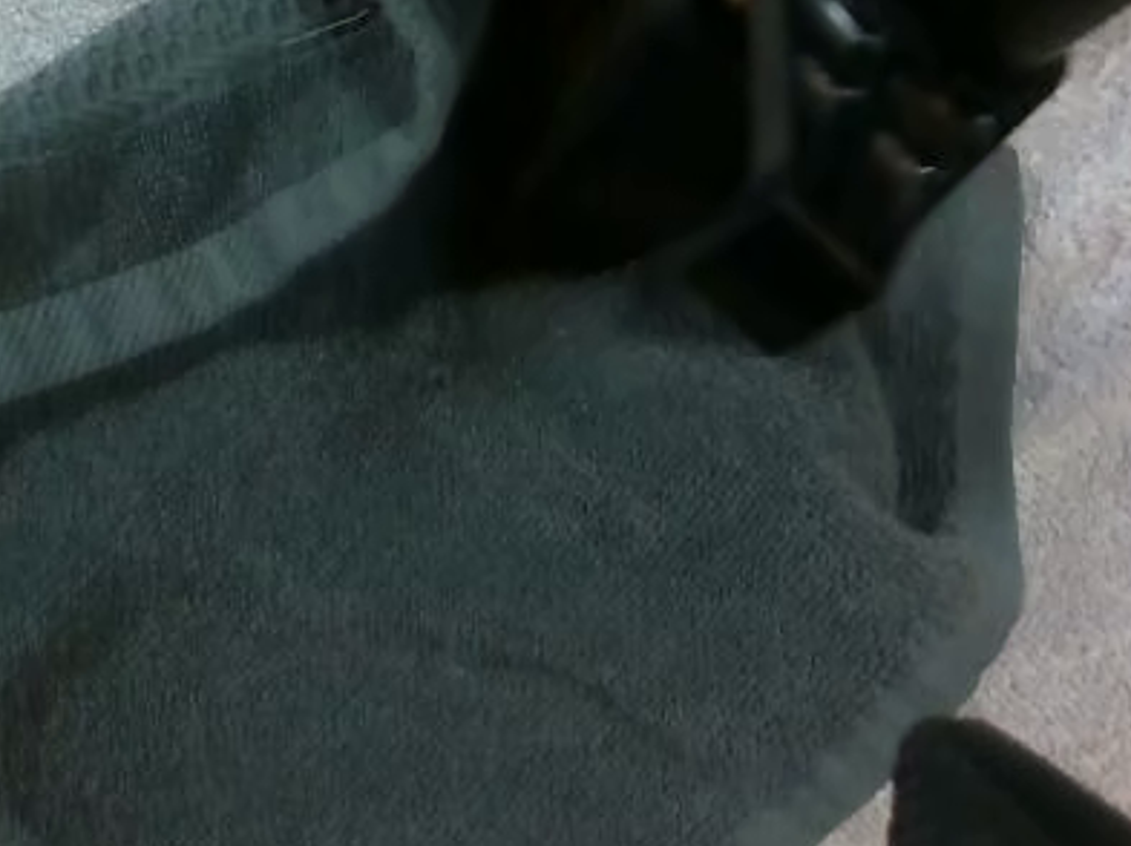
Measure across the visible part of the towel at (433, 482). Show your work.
True span ≈ 21.9 cm
Edge pixels: (2, 96), (825, 833)
Span in pixels = √((825 - 2)² + (833 - 96)²) = 1105 px
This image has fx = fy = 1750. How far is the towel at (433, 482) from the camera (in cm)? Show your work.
Depth = focal length × true span / span in pixels = 1750 × 21.9 / 1105 = 34.7 cm
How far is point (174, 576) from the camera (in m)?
0.340
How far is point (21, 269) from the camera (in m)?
0.348
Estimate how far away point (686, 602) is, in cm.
34.9
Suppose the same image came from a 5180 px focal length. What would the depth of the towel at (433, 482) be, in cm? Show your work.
Depth = focal length × true span / span in pixels = 5180 × 21.9 / 1105 = 102.7 cm
